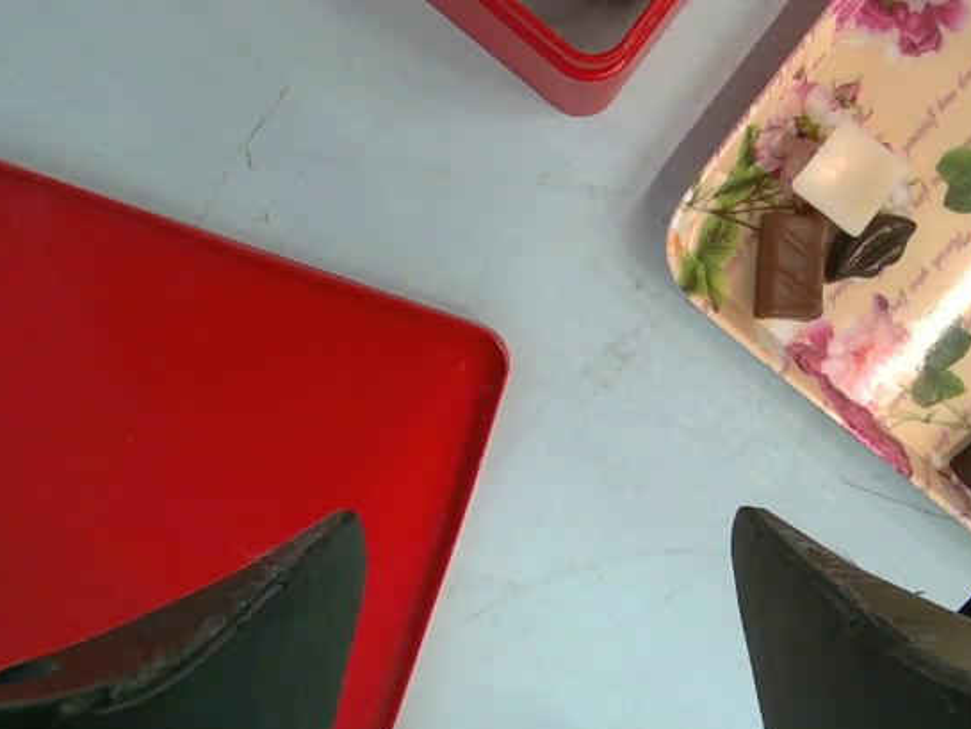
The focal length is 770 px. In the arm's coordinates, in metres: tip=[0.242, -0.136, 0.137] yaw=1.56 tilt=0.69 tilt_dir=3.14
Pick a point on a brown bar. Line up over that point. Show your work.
Brown bar: pixel (790, 262)
Spot straight below the gripper: (551, 407)
Error right in the image ≈ 0.078 m
Error up in the image ≈ 0.051 m
Image right, in the arm's axes = (cos(yaw), sin(yaw)) = (cos(1.56), sin(1.56)) = (0.011, 1.000)
Image up, in the arm's axes = (-sin(yaw), cos(yaw)) = (-1.000, 0.011)
Move = error right × image right + error up × image up = 0.078 × (0.011, 1.000) + 0.051 × (-1.000, 0.011) = (-0.050, 0.079) m
Target = tip + move = (0.242, -0.136) + (-0.050, 0.079) = (0.192, -0.057) m
Distance to move = √((-0.050)² + 0.079²) = 0.093 m
Lined up before the move (within 0.02 m)? 0.093 ≥ 0.02, so no
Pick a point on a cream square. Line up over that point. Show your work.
Cream square: pixel (852, 173)
Spot straight below the gripper: (551, 407)
Error right in the image ≈ 0.096 m
Error up in the image ≈ 0.078 m
Image right, in the arm's axes = (cos(yaw), sin(yaw)) = (cos(1.56), sin(1.56)) = (0.011, 1.000)
Image up, in the arm's axes = (-sin(yaw), cos(yaw)) = (-1.000, 0.011)
Move = error right × image right + error up × image up = 0.096 × (0.011, 1.000) + 0.078 × (-1.000, 0.011) = (-0.077, 0.097) m
Target = tip + move = (0.242, -0.136) + (-0.077, 0.097) = (0.165, -0.039) m
Distance to move = √((-0.077)² + 0.097²) = 0.124 m
Lined up before the move (within 0.02 m)? 0.124 ≥ 0.02, so no
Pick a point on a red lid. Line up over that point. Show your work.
Red lid: pixel (152, 410)
Spot straight below the gripper: (551, 407)
Error right in the image ≈ -0.144 m
Error up in the image ≈ 0.000 m
Image right, in the arm's axes = (cos(yaw), sin(yaw)) = (cos(1.56), sin(1.56)) = (0.011, 1.000)
Image up, in the arm's axes = (-sin(yaw), cos(yaw)) = (-1.000, 0.011)
Move = error right × image right + error up × image up = -0.144 × (0.011, 1.000) + 0.000 × (-1.000, 0.011) = (-0.002, -0.144) m
Target = tip + move = (0.242, -0.136) + (-0.002, -0.144) = (0.240, -0.280) m
Distance to move = √((-0.002)² + (-0.144)²) = 0.144 m
Lined up before the move (within 0.02 m)? 0.144 ≥ 0.02, so no
